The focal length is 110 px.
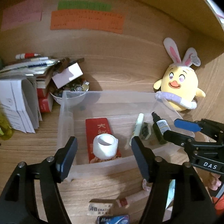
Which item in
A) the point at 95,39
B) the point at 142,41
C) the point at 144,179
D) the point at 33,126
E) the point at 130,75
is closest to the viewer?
the point at 144,179

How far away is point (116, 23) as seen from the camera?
0.230m

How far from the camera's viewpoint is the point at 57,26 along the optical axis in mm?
186

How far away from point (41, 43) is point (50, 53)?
43mm

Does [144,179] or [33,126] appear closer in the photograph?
[144,179]

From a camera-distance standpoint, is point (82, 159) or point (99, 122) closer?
point (82, 159)

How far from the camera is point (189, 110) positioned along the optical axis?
0.381 metres

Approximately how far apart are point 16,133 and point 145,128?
0.320m

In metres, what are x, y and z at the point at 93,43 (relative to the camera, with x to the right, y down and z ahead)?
(-0.051, -0.198, 0.255)

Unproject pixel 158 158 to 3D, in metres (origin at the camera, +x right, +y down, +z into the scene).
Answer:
(0.039, 0.038, 0.075)

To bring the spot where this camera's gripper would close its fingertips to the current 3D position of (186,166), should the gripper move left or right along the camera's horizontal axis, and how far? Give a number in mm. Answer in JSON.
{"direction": "right", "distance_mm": 67}

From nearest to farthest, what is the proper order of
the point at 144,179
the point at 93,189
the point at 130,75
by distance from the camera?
1. the point at 93,189
2. the point at 144,179
3. the point at 130,75

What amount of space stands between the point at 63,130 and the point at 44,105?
13.0 centimetres

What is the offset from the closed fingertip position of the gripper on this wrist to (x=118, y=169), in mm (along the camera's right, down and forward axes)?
(22, 64, 30)

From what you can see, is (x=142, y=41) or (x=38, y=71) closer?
(x=38, y=71)

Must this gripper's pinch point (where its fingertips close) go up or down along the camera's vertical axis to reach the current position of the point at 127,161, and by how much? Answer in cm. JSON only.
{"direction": "down", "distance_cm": 2.7}

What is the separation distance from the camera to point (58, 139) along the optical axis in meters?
0.120

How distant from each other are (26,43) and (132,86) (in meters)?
0.398

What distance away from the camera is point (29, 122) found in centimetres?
16.9

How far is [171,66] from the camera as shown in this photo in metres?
0.327

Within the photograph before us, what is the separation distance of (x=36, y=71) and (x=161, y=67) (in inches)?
16.80

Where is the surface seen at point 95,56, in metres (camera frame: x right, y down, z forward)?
(-0.048, -0.167, 0.285)

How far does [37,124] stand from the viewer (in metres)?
0.204

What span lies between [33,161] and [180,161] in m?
0.330

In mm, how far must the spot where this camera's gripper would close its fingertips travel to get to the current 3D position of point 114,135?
113

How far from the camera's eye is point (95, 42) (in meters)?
0.255

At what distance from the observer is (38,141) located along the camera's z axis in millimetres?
184
